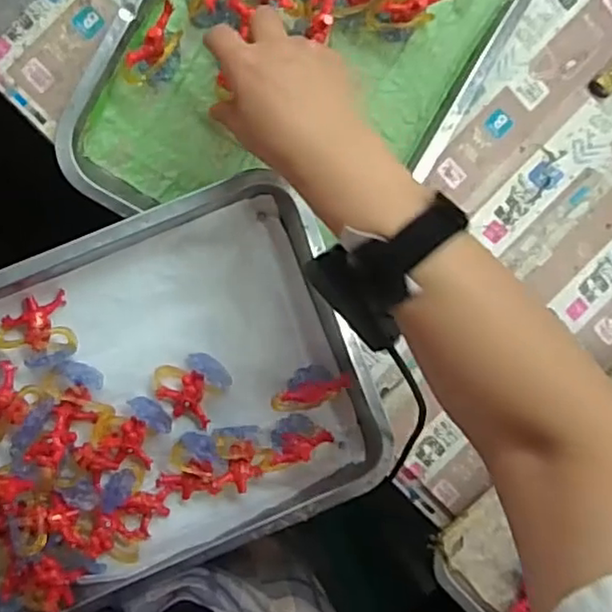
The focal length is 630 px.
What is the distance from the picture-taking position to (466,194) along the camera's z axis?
55.8 centimetres

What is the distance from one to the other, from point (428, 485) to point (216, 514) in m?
0.182

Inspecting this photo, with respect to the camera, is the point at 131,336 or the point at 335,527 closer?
the point at 131,336

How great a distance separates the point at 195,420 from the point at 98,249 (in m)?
0.156

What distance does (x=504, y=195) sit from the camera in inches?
22.35

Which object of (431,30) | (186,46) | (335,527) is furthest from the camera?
(335,527)

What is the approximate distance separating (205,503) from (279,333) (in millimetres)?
149

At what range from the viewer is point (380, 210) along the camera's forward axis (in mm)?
349

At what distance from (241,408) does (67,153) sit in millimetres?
237

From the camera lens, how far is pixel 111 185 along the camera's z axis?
46.5 centimetres

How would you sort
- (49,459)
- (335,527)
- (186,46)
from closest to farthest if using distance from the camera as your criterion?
(49,459) → (186,46) → (335,527)

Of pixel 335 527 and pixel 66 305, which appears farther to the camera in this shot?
pixel 335 527

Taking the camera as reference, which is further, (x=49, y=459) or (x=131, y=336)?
(x=131, y=336)

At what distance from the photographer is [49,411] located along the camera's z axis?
43.4cm

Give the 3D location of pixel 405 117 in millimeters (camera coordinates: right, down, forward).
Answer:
(71, -150, 527)

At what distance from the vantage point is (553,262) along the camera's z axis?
0.564 meters

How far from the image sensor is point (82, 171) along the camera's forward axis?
0.449 meters

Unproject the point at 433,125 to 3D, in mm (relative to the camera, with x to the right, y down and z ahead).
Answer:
(92, -142, 526)

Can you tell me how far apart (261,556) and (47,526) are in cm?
19.7

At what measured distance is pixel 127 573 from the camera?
0.459m

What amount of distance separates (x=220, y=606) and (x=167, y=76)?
387mm

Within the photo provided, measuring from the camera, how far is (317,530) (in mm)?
1081

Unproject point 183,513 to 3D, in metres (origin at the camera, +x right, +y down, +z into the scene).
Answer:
(-0.102, 0.165, 0.496)
